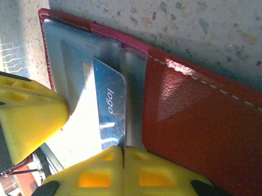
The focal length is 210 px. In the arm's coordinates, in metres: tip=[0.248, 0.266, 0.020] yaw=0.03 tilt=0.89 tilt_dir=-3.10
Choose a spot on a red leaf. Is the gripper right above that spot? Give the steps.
Red leaf: at (207, 120)
Going straight down, the gripper lands at: (145, 144)
Offset right in the picture: about 0.030 m
Offset up in the picture: about 0.036 m
Picture right, in the arm's axes = (cos(yaw), sin(yaw)) = (cos(0.03), sin(0.03)) = (1.000, 0.030)
Picture up, in the arm's axes = (-sin(yaw), cos(yaw)) = (-0.030, 1.000)
Move = offset right * picture right + offset up * picture up = 0.030 * (1.000, 0.030) + 0.036 * (-0.030, 1.000) = (0.029, 0.037) m
Goal = tip + move = (0.248, 0.266) + (0.029, 0.037) = (0.277, 0.303) m
Length of the move = sqrt(0.029^2 + 0.037^2) = 0.047 m
Lined up (within 0.02 m)? 0.047 >= 0.02, so no
